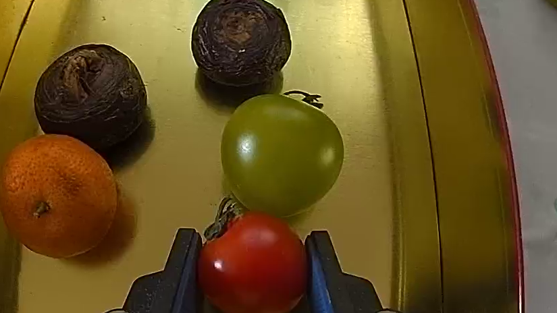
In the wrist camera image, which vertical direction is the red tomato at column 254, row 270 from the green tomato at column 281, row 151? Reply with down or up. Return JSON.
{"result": "down"}

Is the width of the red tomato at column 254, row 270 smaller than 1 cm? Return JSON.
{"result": false}

